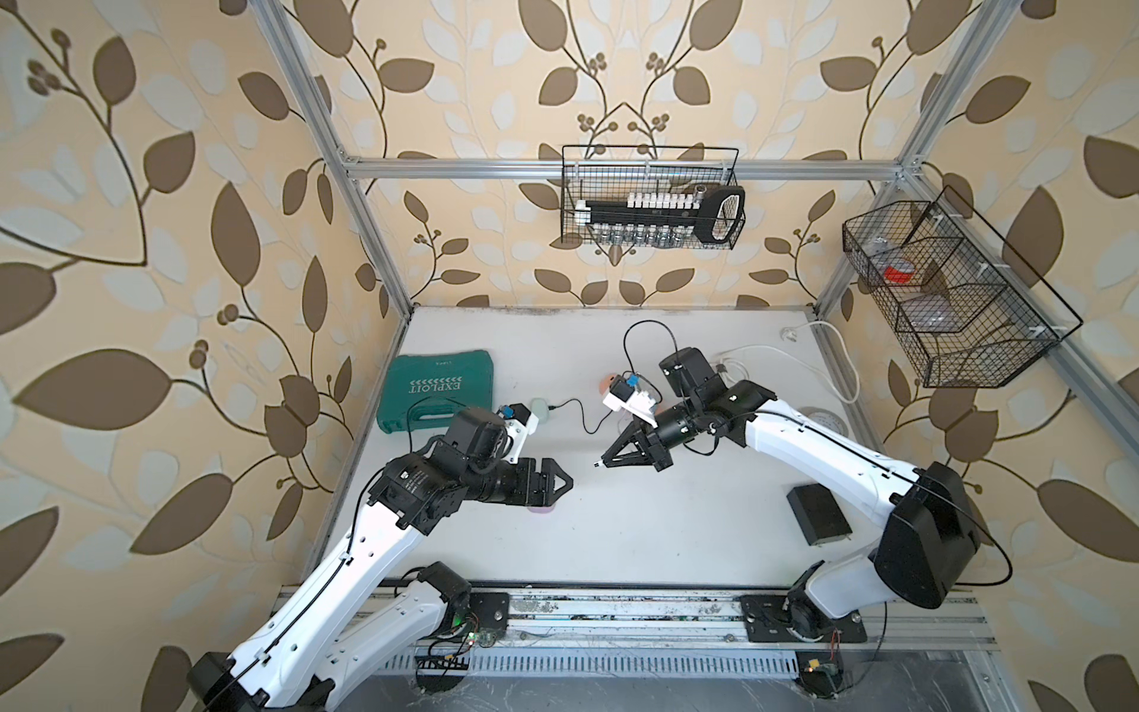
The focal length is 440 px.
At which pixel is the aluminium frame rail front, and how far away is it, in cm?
(411, 640), 59.5 cm
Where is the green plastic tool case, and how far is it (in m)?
(415, 393), 0.995 m
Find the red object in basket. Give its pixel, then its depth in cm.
(898, 272), 81.1 cm
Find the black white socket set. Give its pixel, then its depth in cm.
(712, 213), 84.5 cm
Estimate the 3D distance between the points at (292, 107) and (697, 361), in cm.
87.4
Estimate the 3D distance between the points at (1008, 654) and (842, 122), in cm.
98.4
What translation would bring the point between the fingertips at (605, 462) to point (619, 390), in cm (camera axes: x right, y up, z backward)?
2.0, 12.1, 4.5
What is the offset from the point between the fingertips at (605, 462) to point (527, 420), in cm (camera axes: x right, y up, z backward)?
-12.3, 7.3, 3.1
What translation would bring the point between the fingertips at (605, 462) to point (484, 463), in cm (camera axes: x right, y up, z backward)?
-16.2, 3.5, 14.5
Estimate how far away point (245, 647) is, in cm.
40.1
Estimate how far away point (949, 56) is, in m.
0.788
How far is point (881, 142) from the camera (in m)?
0.901
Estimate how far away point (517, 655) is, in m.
0.720
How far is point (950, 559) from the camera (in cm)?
44.1
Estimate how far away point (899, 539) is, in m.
0.428
